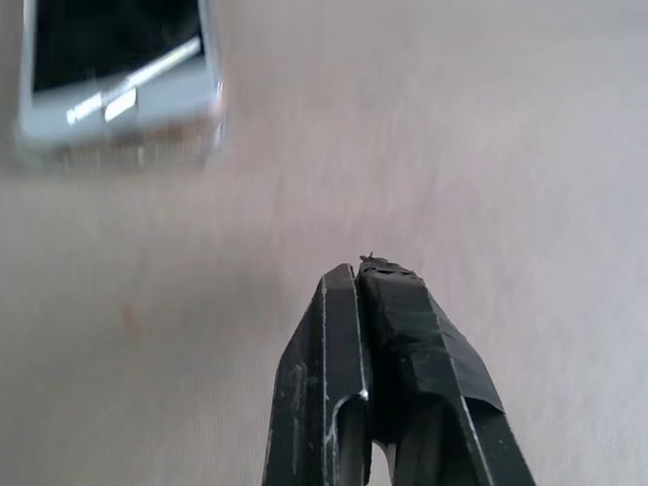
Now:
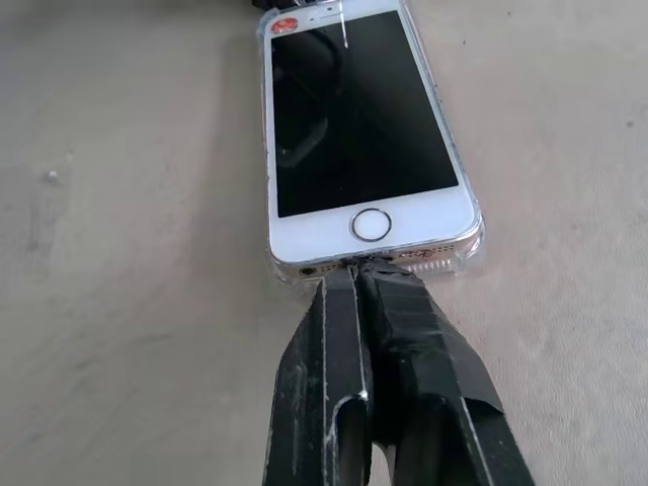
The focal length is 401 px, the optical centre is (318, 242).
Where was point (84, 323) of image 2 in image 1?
out of view
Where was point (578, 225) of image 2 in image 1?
[307, 105]
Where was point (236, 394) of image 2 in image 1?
out of view
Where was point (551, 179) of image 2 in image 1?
[296, 67]
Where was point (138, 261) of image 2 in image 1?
out of view
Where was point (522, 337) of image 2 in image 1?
[244, 182]
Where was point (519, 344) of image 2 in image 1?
[240, 187]
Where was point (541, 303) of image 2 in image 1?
[264, 159]
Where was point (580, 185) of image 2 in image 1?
[317, 75]
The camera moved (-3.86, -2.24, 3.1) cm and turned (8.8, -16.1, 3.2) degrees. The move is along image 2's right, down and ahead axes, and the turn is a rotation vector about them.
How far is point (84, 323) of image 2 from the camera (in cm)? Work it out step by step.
In image 1: out of view, so can't triangulate
Estimated depth ≈ 12.1 cm
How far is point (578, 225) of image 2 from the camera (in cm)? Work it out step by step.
In image 1: (307, 105)
Lens distortion: small
Corrected for the turn = (307, 105) rotated by (-8.8, 16.1, -3.2) degrees = (414, 166)
Disparity in x = 414 - 578 = -164 px
Pixels from centre = 414 - 318 = 96 px
Depth = (focal length · move right - pixels from centre · move ahead) / disparity = (401 · (-3.86) - 96 · 3.1) / (-164) = (-1547.86 - 297.6) / (-164) = -1845.46 / (-164) = 11.3 cm
